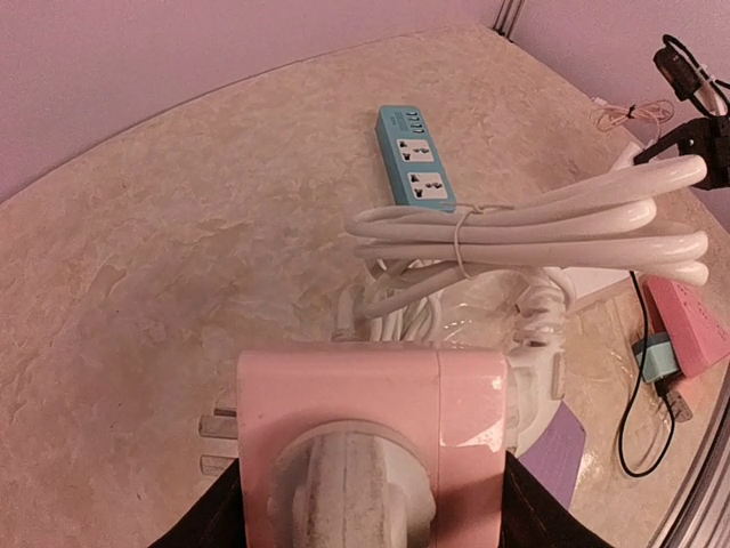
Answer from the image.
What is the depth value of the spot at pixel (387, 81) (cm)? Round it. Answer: 51 cm.
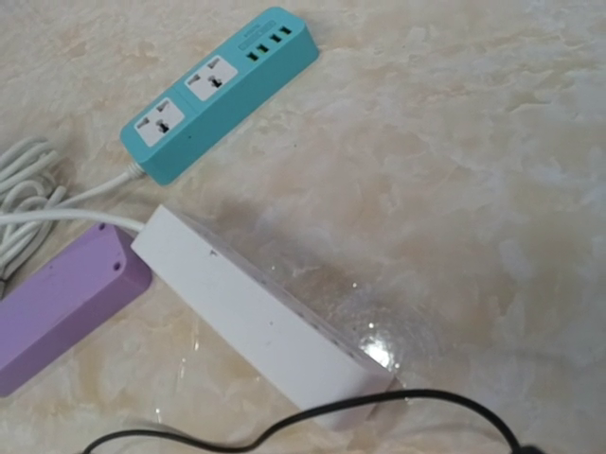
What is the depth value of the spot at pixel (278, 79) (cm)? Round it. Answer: 35 cm.
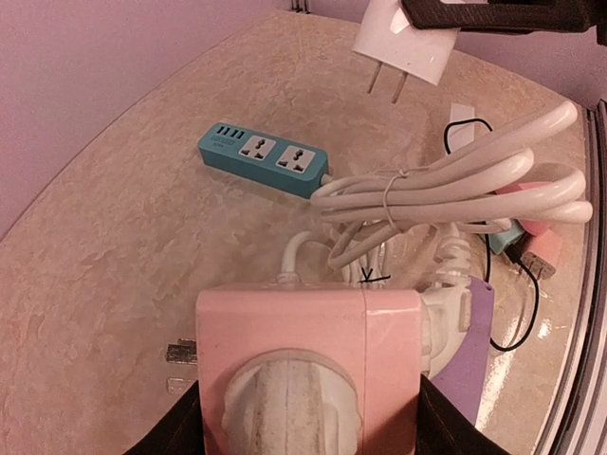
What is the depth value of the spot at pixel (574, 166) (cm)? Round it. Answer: 37 cm.
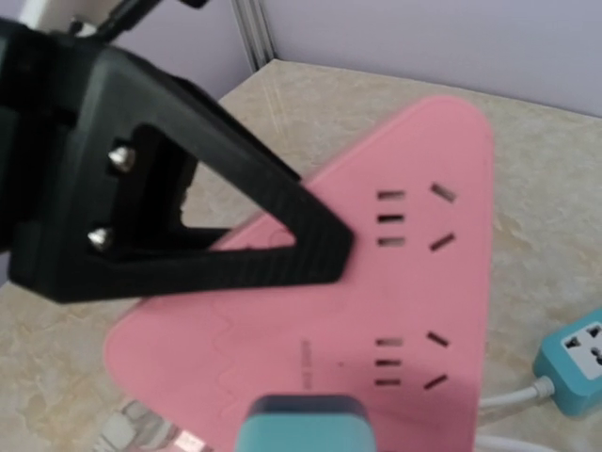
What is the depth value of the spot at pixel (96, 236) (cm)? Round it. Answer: 11 cm.
